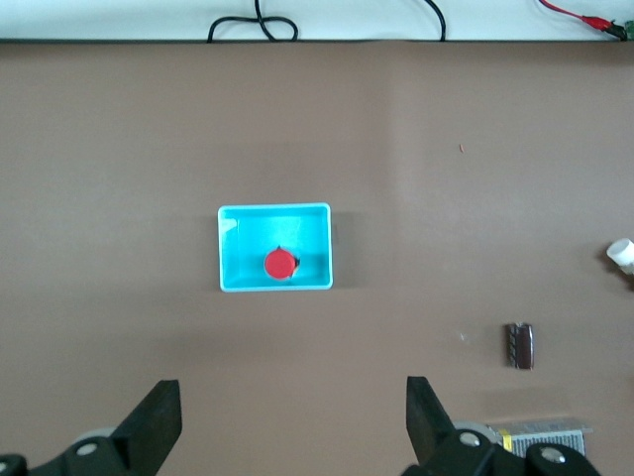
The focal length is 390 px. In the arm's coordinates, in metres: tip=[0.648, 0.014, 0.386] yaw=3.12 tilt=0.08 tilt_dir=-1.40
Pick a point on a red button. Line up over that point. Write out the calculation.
Red button: at (280, 263)
Where the gripper would land: (317, 289)
Error right in the picture ~ -0.045 m
Error up in the picture ~ 0.035 m
Picture right, in the arm's axes = (cos(yaw), sin(yaw)) = (cos(3.12), sin(3.12)) = (-1.000, 0.022)
Picture up, in the arm's axes = (-sin(yaw), cos(yaw)) = (-0.022, -1.000)
Move = error right * picture right + error up * picture up = -0.045 * (-1.000, 0.022) + 0.035 * (-0.022, -1.000) = (0.044, -0.036) m
Goal = tip + move = (0.648, 0.014) + (0.044, -0.036) = (0.692, -0.022) m
Distance to move = sqrt(0.044**2 + (-0.036)**2) = 0.057 m
Lined up to begin with (within 0.02 m)? 0.057 >= 0.02, so no
